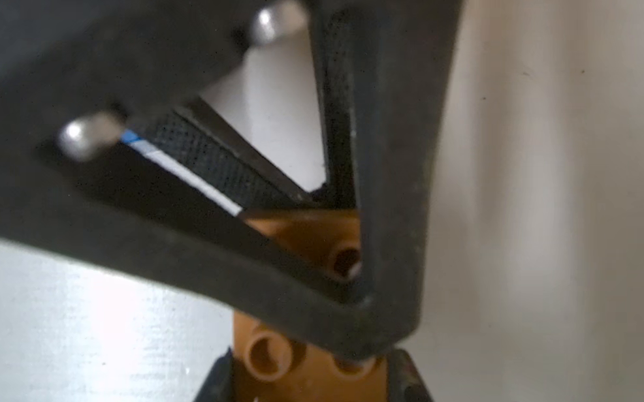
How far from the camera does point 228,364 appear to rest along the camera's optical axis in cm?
9.4

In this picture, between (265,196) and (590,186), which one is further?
(590,186)

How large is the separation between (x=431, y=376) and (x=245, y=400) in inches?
3.06

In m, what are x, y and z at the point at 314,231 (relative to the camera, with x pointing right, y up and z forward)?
(-0.002, -0.005, 0.087)

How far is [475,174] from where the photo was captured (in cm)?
14.3

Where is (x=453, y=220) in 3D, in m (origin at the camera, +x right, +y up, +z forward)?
(0.041, -0.005, 0.145)

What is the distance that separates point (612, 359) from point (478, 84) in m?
0.091

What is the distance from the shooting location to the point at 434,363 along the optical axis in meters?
0.150

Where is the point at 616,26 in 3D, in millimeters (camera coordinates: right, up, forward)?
(94, 53, 140)

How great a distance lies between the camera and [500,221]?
146 millimetres

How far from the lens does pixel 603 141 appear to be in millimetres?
144

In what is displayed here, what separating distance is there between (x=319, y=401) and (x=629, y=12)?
143mm

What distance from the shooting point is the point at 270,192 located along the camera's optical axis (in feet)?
0.294

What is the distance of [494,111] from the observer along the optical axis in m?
0.141

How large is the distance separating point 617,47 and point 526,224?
0.060 meters

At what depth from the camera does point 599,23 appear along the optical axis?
14.0cm

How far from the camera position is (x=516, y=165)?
0.144 m

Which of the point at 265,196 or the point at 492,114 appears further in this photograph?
the point at 492,114

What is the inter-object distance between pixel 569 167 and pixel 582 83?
0.083 ft

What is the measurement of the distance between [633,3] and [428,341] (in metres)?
0.120
